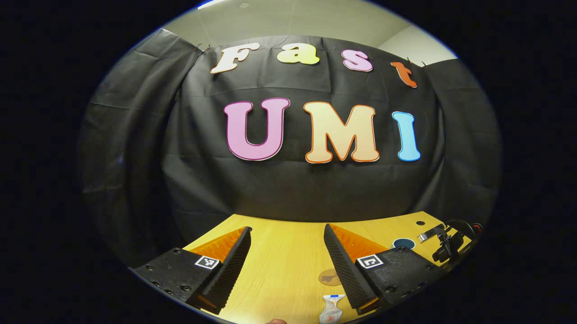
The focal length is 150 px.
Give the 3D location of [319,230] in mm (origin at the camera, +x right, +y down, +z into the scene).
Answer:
(140, 325, 560)

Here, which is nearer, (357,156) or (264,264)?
(264,264)

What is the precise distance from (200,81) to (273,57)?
45.1 centimetres

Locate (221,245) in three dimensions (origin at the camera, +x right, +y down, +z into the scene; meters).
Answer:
(-0.056, 0.077, 0.094)

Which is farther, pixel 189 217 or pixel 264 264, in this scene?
pixel 189 217

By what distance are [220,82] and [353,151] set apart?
0.799m

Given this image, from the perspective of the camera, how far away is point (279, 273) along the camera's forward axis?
299 millimetres

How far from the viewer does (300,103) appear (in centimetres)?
59.6

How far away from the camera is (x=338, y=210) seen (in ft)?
2.061

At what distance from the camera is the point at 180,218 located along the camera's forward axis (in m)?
0.600

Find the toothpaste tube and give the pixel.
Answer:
(331, 308)

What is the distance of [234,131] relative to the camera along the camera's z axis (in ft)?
2.040

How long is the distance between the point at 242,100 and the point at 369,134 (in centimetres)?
62.5

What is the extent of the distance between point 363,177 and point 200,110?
0.886m

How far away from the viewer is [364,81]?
540mm

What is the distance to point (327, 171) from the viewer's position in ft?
2.013

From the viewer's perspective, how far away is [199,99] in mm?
594
